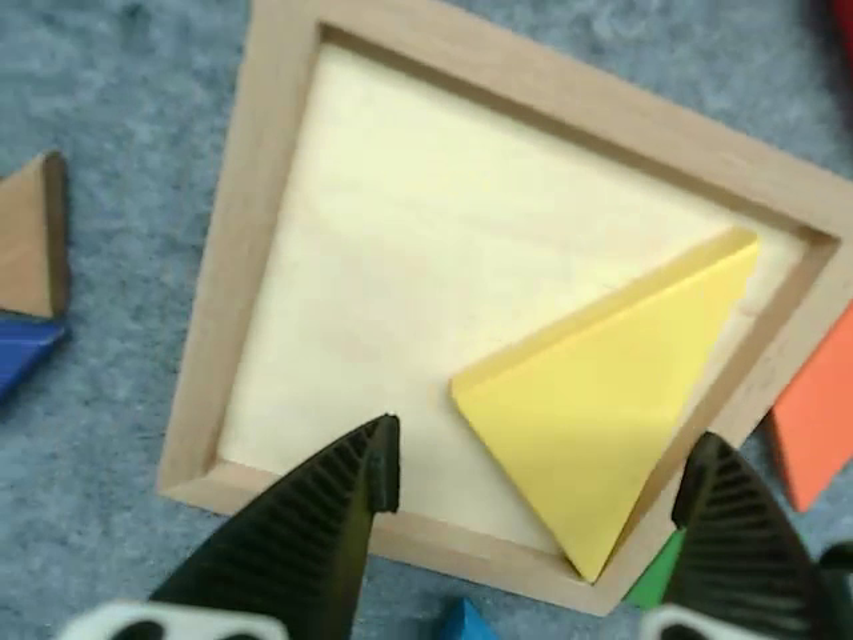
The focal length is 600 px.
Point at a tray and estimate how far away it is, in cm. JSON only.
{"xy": [221, 280], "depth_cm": 12.2}
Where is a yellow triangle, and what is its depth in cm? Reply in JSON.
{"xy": [607, 427], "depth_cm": 13.3}
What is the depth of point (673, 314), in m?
0.12
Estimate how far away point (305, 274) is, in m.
0.12
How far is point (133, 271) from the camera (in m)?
0.13
